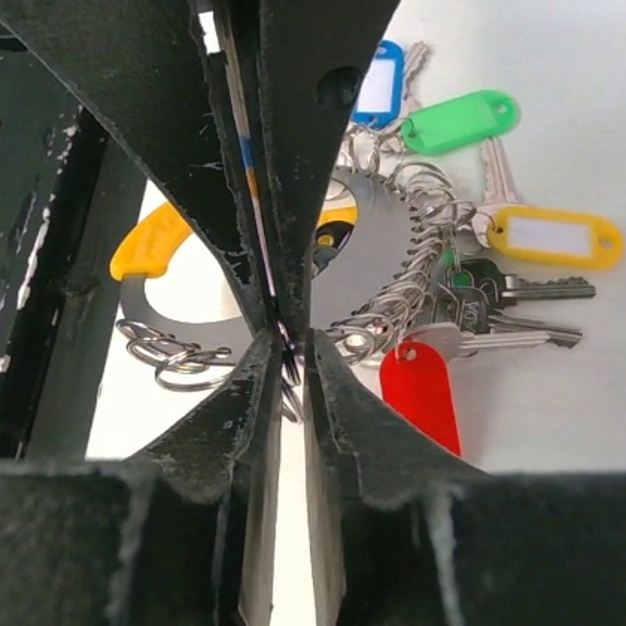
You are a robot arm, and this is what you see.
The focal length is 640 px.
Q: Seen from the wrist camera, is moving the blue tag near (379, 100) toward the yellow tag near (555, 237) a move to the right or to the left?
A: right
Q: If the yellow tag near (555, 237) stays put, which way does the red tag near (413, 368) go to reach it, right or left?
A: right
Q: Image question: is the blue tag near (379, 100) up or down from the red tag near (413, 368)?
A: up
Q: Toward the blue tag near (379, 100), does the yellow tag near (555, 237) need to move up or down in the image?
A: up
